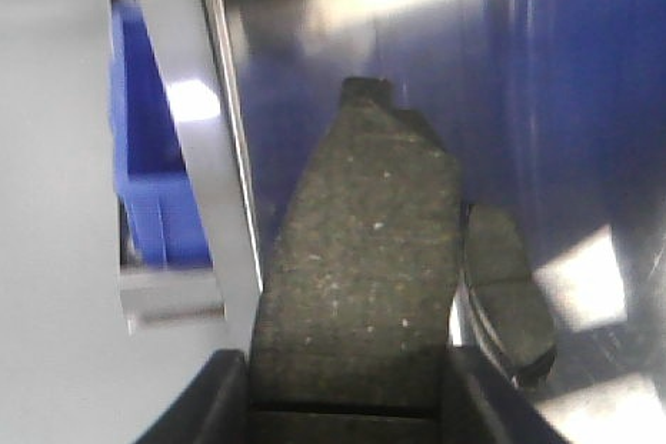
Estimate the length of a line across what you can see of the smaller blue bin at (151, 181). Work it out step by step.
True span ≈ 31.8 cm
Edge pixels: (113, 46), (175, 265)
Span in the image = sqrt((175 - 113)^2 + (265 - 46)^2) = 228 px
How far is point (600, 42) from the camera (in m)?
0.51
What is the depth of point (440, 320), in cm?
12.3
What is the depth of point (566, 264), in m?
0.38
